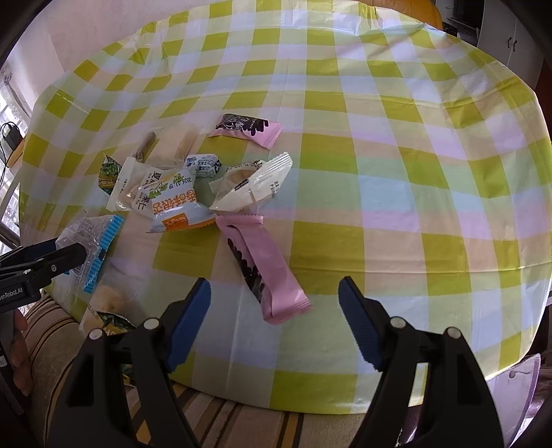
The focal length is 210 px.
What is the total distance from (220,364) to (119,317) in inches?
3.31

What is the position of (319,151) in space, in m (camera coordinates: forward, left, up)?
(0.204, -0.045, 0.077)

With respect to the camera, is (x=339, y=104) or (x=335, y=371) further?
(x=339, y=104)

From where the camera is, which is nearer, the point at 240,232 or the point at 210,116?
the point at 240,232

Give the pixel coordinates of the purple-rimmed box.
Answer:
[518,379]

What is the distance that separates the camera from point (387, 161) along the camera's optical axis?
19.4 cm

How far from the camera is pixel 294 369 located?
11.8 cm

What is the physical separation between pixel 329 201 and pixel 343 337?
108 mm

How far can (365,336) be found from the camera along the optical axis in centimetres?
7.5

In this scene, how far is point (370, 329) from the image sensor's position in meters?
0.07

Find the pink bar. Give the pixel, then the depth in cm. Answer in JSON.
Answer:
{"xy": [266, 272], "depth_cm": 12.5}

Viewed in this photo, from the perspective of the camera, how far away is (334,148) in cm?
20.5

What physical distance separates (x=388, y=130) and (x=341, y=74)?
0.15 meters

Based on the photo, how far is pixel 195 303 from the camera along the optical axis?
0.09 meters

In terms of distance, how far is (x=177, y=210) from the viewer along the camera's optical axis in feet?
0.51

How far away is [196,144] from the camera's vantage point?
225 millimetres

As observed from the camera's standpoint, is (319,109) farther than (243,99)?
No

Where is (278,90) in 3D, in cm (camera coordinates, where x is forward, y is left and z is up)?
(27.3, -0.6, 20.6)

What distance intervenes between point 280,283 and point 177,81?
435mm
